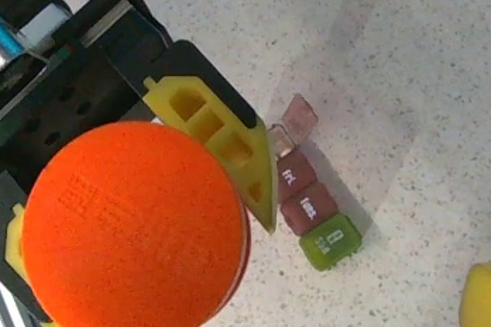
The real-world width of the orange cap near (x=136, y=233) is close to 4.9 centimetres.
